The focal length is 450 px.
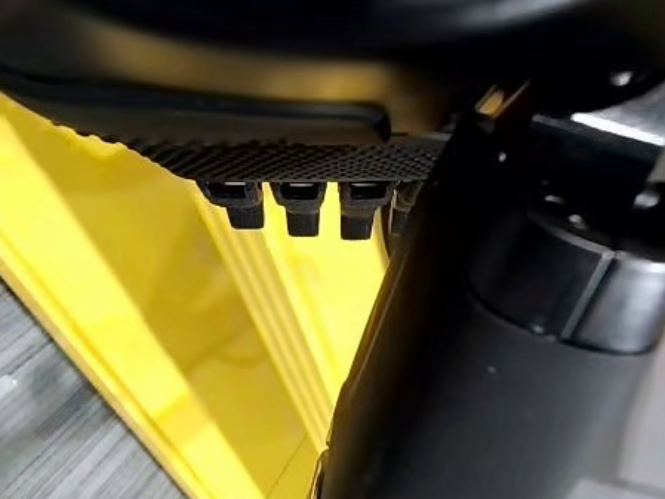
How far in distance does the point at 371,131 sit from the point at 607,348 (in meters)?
0.042

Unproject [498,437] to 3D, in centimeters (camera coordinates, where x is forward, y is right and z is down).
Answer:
(6.1, 2.3, 2.6)

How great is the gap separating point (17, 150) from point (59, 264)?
13.5cm

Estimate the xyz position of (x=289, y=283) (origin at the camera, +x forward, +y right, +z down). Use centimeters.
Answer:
(28.0, -2.7, 2.2)

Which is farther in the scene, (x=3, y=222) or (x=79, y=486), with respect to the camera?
(x=79, y=486)

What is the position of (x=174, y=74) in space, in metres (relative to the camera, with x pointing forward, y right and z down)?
(0.059, -0.021, -0.023)

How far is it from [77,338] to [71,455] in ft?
0.949

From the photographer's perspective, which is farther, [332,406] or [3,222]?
[3,222]

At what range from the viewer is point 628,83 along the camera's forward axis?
0.054 metres

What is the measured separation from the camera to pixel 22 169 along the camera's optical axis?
0.508m

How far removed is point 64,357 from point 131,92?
0.774m

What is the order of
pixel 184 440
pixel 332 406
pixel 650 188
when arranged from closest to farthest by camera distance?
pixel 650 188 → pixel 332 406 → pixel 184 440

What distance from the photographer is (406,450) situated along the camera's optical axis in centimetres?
6.8

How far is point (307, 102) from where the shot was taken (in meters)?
0.063

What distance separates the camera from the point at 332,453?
8.4 cm

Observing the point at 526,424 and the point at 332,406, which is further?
the point at 332,406

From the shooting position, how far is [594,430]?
0.059m

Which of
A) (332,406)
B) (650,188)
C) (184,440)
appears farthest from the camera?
(184,440)

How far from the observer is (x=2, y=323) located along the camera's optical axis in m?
0.639

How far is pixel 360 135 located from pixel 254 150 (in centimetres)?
2.1

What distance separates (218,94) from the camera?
0.063 metres

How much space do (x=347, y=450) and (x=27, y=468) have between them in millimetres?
806

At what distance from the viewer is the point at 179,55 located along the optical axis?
0.057 metres
